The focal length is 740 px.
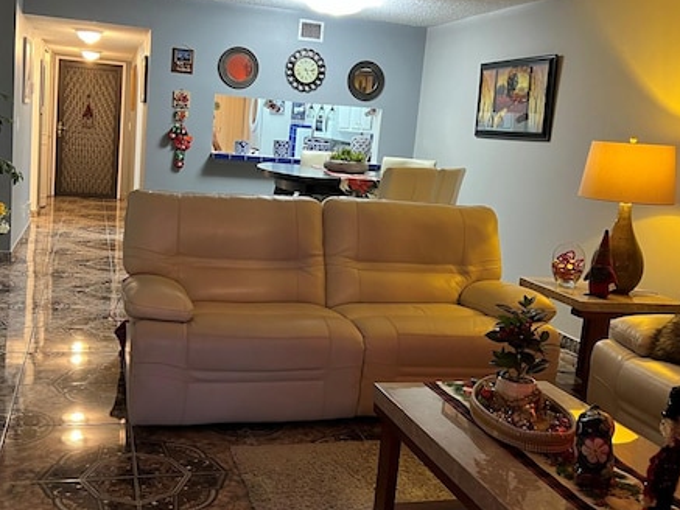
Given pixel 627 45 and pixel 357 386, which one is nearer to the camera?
pixel 357 386

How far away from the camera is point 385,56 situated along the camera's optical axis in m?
7.38

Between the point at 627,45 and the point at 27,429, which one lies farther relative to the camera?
the point at 627,45

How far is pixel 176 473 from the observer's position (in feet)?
8.67

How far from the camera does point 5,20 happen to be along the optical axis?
5528mm

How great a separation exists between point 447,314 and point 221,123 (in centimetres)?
424

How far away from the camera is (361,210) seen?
3746 mm

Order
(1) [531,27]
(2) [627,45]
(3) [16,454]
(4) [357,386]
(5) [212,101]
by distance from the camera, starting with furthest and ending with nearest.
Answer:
(5) [212,101] > (1) [531,27] > (2) [627,45] > (4) [357,386] > (3) [16,454]

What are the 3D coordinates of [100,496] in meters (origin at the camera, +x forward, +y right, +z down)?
(2.42, -0.80, 0.81)

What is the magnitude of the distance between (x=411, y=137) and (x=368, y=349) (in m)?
4.74

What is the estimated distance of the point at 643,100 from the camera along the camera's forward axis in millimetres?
4509

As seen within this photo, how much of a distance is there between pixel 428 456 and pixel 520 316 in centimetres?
48

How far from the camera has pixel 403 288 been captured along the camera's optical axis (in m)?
3.72

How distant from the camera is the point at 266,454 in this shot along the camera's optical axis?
9.36 feet

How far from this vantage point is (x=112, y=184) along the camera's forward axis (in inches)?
432

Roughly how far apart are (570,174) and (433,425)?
3365 mm

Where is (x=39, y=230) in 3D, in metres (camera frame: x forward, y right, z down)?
(7.49, -3.14, -0.25)

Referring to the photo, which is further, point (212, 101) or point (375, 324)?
point (212, 101)

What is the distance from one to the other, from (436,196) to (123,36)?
426 cm

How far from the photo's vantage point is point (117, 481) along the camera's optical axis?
8.34ft

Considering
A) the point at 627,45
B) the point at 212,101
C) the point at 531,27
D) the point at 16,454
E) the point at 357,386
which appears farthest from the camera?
the point at 212,101

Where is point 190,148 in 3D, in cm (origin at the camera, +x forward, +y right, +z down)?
(697, -144, -102)

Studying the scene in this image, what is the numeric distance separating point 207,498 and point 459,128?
4932mm
